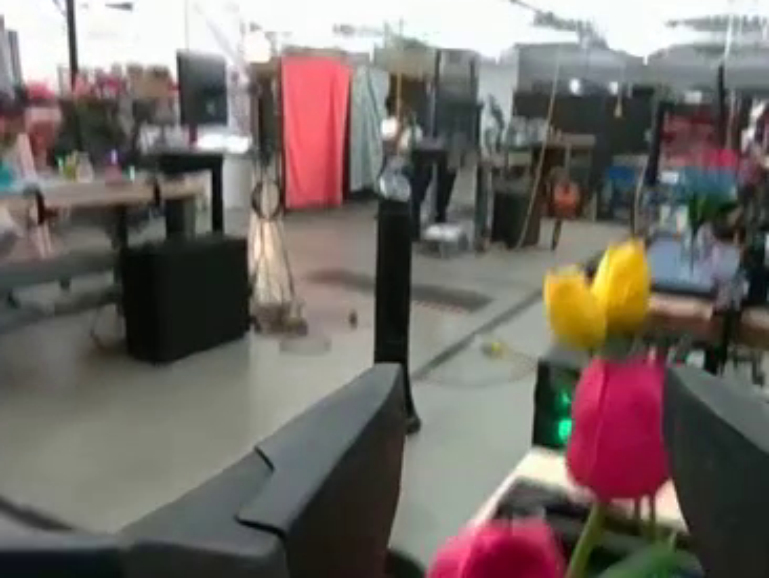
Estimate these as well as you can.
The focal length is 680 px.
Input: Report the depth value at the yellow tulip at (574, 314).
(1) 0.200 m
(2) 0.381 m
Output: (2)
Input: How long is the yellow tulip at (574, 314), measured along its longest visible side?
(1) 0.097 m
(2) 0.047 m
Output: (2)
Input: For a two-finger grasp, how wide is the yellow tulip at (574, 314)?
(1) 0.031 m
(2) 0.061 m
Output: (1)
